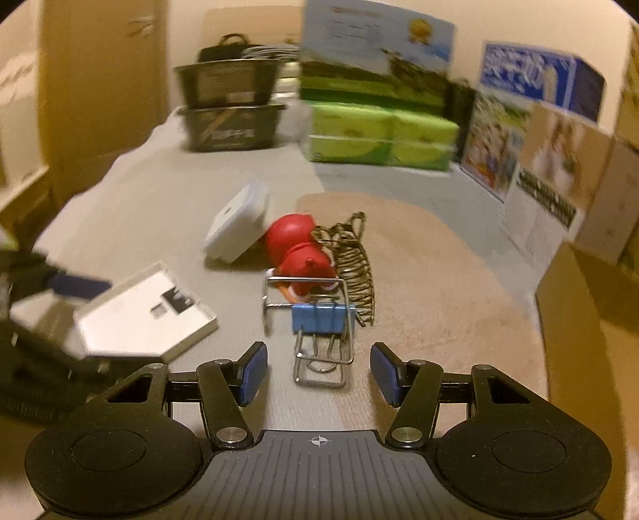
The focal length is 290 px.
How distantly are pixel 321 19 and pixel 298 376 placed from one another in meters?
0.496

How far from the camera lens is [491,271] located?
262mm

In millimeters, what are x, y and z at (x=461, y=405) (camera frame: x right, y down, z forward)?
(81, 72, 143)

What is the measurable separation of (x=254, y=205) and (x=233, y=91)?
35.3 cm

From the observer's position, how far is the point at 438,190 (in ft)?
1.338

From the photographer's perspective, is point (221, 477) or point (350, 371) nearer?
point (221, 477)

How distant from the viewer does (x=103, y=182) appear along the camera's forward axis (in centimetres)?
37.6

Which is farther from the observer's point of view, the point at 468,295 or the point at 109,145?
the point at 109,145

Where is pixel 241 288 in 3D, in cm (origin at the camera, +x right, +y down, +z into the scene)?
(-5.6, 0.9, 21.7)

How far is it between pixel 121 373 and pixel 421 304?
0.669ft

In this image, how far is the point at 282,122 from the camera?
538 millimetres

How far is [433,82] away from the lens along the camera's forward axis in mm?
423

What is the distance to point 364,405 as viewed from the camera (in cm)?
15.3

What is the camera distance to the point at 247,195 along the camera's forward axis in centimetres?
21.8

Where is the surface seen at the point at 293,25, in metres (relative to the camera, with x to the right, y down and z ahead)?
(-0.118, -1.240, 1.083)

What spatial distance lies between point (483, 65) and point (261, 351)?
0.579 m

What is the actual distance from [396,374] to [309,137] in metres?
0.406

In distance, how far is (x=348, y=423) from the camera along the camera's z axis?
14.4 centimetres

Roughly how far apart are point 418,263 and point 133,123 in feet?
5.745

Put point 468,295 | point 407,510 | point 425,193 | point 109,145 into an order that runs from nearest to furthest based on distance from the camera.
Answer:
point 407,510 → point 468,295 → point 425,193 → point 109,145

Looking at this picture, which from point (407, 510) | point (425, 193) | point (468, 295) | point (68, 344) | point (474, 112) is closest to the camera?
point (407, 510)

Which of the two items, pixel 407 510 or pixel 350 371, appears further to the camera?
pixel 350 371

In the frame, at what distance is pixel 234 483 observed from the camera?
0.043 meters
